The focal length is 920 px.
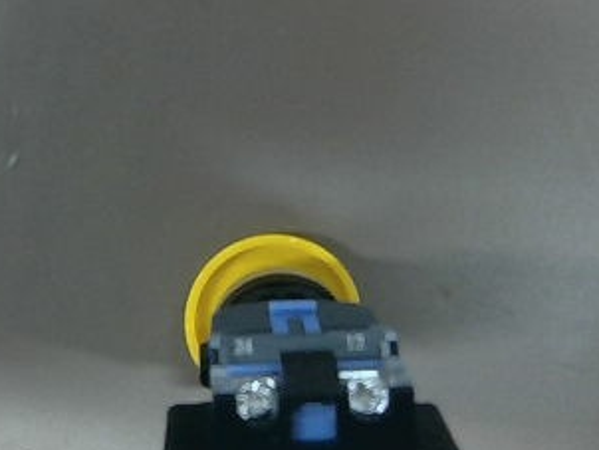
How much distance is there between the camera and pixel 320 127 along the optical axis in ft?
0.672

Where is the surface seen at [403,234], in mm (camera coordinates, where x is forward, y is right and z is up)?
(213, 24, -2)

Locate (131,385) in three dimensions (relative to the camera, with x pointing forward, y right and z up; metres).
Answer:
(0.211, -0.038, -0.036)

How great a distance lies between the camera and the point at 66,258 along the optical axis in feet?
0.666

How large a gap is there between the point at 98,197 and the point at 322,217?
1.98 inches

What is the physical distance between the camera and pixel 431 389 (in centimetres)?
22.2

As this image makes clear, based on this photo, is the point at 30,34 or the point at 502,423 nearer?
the point at 30,34

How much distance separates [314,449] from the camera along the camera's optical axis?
141 mm

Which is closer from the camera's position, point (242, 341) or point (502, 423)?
point (242, 341)

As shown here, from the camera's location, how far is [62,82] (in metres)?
0.194

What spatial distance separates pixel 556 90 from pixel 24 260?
125 mm

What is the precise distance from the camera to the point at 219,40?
19.7cm

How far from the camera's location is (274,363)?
147 millimetres

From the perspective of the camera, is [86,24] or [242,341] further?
[86,24]

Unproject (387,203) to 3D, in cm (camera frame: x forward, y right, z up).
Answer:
(21.1, 2.0, 0.5)

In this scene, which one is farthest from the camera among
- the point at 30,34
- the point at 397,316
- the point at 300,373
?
the point at 397,316

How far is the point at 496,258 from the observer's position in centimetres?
21.7

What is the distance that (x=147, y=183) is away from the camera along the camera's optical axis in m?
0.202

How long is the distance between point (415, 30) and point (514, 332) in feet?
0.243

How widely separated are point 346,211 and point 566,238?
5.2cm

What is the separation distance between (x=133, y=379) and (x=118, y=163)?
5.0cm

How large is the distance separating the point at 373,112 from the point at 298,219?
0.029 m

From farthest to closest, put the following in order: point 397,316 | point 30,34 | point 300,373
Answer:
point 397,316 > point 30,34 > point 300,373
